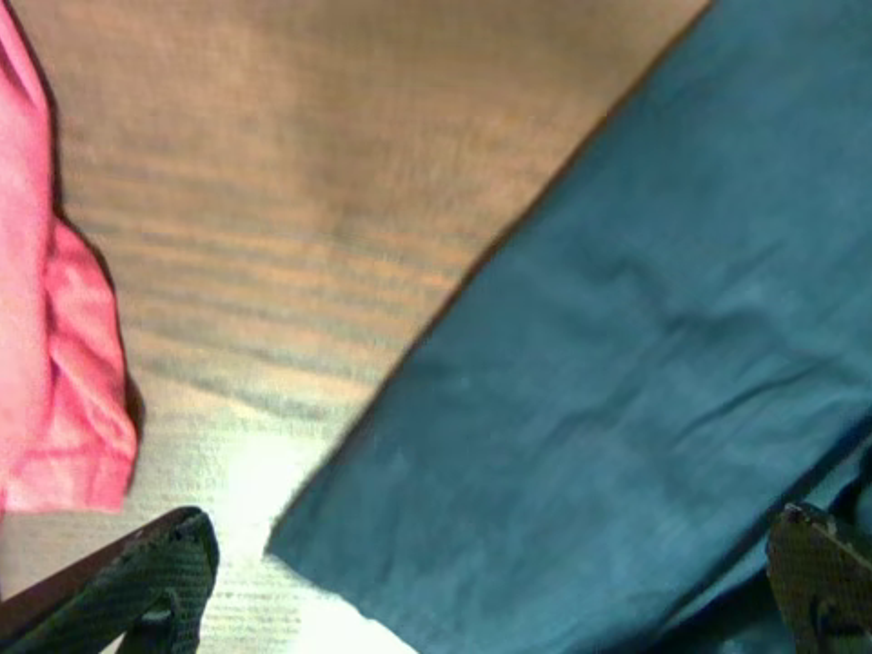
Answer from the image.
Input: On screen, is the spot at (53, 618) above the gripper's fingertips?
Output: no
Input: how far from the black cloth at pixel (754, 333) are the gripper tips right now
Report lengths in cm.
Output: approximately 20.6 cm
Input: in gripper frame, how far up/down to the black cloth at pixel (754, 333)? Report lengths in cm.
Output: 4.5 cm down
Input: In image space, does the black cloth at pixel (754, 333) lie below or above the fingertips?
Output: above
